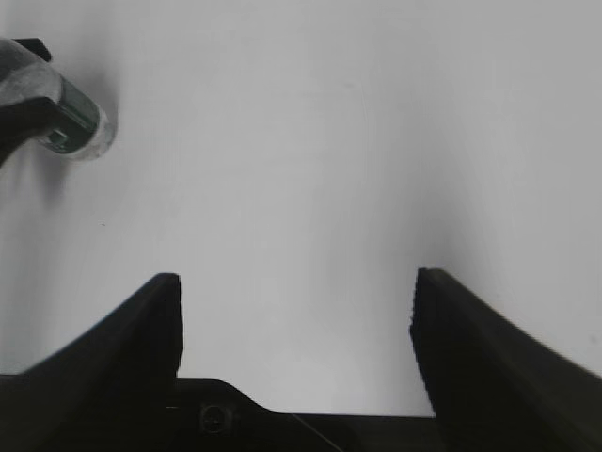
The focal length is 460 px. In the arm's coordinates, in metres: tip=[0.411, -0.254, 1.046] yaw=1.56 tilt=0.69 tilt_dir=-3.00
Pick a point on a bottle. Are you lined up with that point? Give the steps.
Bottle: at (28, 77)
Where the gripper would land, going straight down: (332, 319)
Offset right in the image: about -0.218 m
Offset up in the image: about 0.177 m
Image right, in the arm's axes = (cos(yaw), sin(yaw)) = (cos(1.56), sin(1.56)) = (0.011, 1.000)
Image up, in the arm's axes = (-sin(yaw), cos(yaw)) = (-1.000, 0.011)
Move = offset right * image right + offset up * image up = -0.218 * (0.011, 1.000) + 0.177 * (-1.000, 0.011) = (-0.179, -0.216) m
New position = tip + move = (0.411, -0.254) + (-0.179, -0.216) = (0.232, -0.470) m
Distance to move = sqrt((-0.179)^2 + (-0.216)^2) = 0.281 m
Lined up (within 0.02 m)? 0.281 >= 0.02, so no
